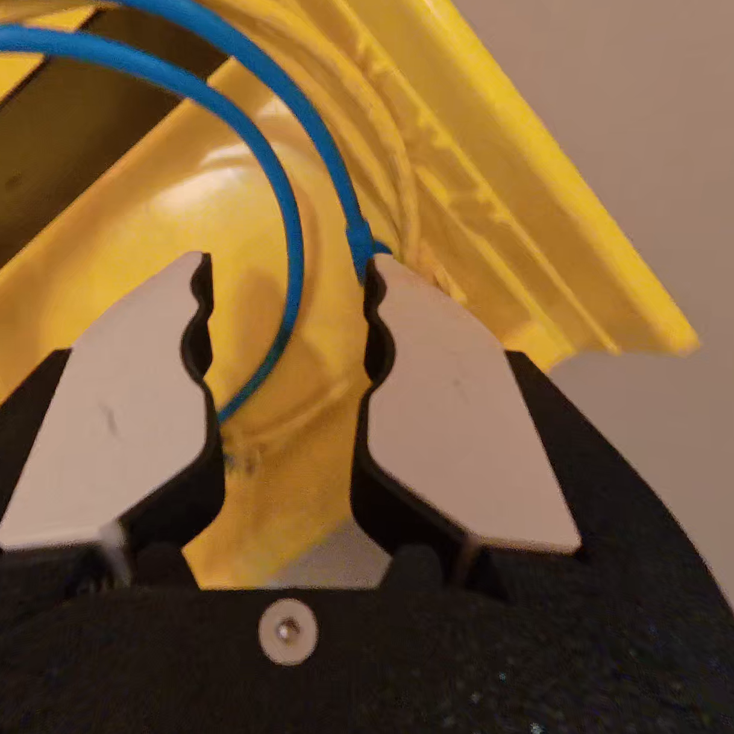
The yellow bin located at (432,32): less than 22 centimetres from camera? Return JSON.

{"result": true}

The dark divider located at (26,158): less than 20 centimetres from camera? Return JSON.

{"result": true}

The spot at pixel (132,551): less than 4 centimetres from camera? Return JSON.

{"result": false}

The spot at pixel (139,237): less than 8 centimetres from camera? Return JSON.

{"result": false}

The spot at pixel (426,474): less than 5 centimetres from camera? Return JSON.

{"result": false}

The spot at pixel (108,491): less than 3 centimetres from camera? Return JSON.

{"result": false}

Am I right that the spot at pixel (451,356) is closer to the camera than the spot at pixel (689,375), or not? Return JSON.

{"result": true}

